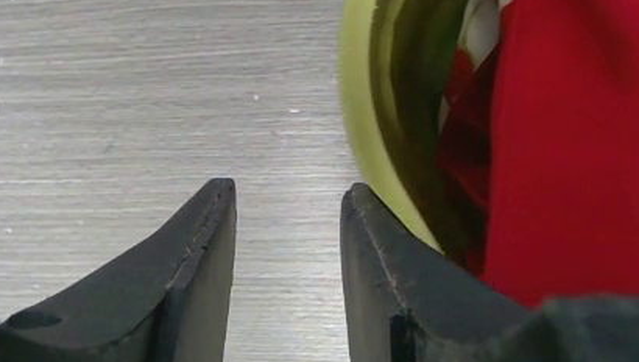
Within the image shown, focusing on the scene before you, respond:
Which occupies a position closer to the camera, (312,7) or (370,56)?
(370,56)

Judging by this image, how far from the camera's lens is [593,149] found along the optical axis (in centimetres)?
15.7

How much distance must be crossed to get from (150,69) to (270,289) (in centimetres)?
13.5

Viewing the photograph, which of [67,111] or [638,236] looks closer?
[638,236]

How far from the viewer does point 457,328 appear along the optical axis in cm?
7.3

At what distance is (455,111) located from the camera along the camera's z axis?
24.6 centimetres

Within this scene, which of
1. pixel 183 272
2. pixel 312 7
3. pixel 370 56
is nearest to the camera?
pixel 183 272

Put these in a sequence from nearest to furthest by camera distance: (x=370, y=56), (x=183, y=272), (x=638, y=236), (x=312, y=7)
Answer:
1. (x=183, y=272)
2. (x=638, y=236)
3. (x=370, y=56)
4. (x=312, y=7)

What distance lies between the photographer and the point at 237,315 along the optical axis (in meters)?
0.369

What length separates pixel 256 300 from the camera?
367 mm

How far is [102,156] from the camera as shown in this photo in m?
0.370

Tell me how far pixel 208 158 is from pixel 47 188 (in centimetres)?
9.6

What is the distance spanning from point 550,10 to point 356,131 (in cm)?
5.9

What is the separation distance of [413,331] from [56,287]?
0.351 m

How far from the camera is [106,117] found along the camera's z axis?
36.7 centimetres

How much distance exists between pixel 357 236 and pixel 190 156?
0.262 m

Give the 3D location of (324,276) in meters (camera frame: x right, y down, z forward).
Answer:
(0.002, 0.049, 0.361)

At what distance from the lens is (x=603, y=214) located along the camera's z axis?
0.150 meters

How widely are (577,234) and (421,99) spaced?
129mm

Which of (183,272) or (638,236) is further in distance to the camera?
(638,236)

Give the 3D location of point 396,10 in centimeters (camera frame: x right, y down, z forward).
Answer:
(2.5, -5.5, 21.3)

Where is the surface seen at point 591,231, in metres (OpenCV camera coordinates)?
(0.059, 0.011, 0.150)

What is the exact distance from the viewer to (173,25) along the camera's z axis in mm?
357
